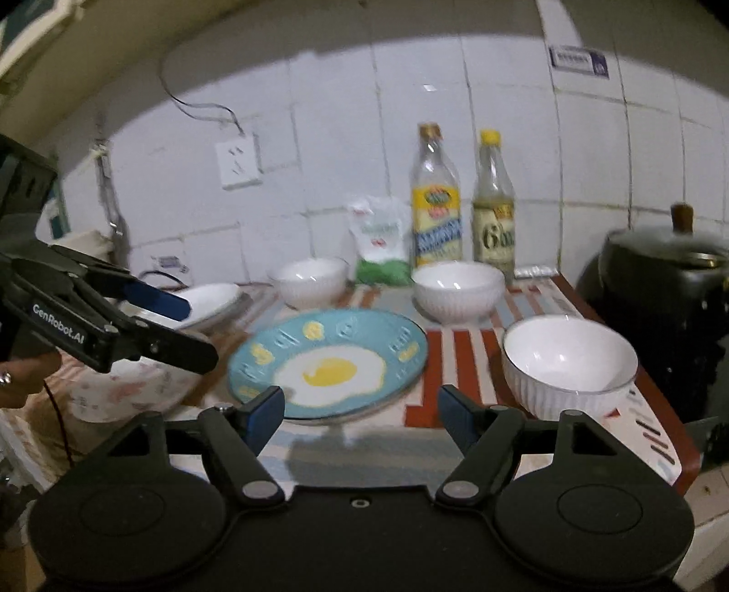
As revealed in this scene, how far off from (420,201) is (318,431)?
365 millimetres

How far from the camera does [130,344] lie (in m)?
0.14

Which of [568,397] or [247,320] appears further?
[247,320]

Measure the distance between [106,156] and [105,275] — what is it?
0.70 m

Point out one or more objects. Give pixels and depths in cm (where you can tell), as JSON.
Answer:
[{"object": "black lidded pot", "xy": [669, 291]}, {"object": "carrot-print plate", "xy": [127, 392], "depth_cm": 34.3}]

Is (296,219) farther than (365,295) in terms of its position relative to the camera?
Yes

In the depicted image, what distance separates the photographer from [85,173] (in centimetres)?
63.6

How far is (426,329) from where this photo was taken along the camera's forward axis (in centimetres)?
41.6

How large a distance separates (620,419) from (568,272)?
39.2cm

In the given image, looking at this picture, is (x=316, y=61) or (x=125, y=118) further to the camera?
(x=125, y=118)

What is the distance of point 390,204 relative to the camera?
0.55 m

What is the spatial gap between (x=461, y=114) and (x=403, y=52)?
0.480 ft

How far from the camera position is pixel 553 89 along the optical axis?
1.323 ft

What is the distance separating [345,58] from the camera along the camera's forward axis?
0.46m

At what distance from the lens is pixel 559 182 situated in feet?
1.55

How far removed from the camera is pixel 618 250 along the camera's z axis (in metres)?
0.35

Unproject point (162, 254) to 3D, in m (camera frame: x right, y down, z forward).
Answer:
(-0.462, -0.144, 0.693)

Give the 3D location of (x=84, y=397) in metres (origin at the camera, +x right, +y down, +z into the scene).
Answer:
(-0.336, 0.100, 0.304)
